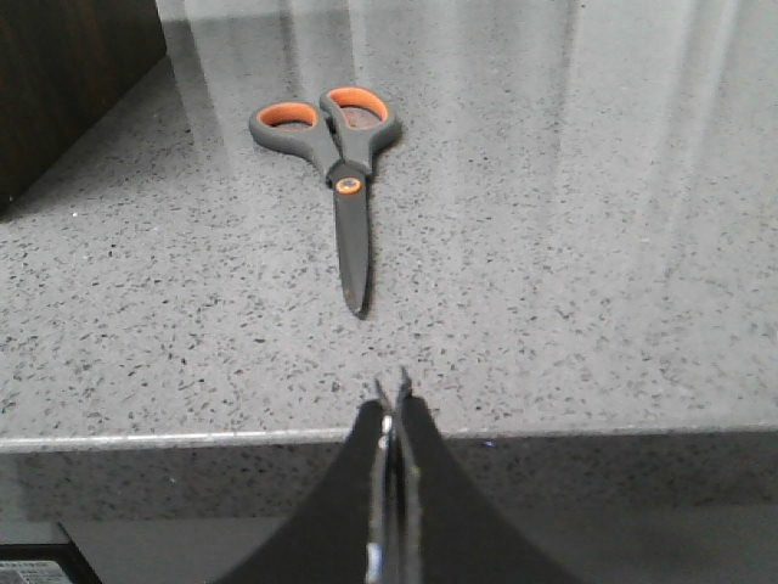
What's the spacing between the jaw tips and the scissors at 338,134, in cm? No need to be exact. Just the number. 22
